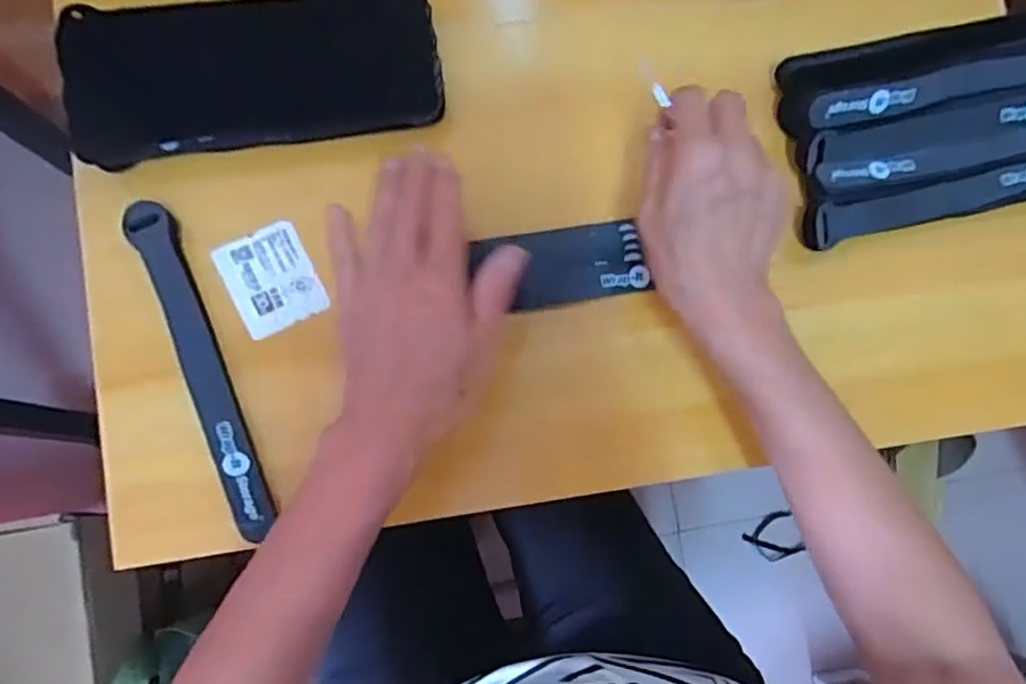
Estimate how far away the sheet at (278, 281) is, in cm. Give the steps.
Opposite edges: (248, 235), (294, 326)
True size ~ 6.0 cm
Size in the image = sqrt((294 - 248)**2 + (326 - 235)**2) = 102 px
Focal length ~ 680 px
Depth = focal length * true size / size in the image = 680 * 6.0 / 102 = 40.0 cm
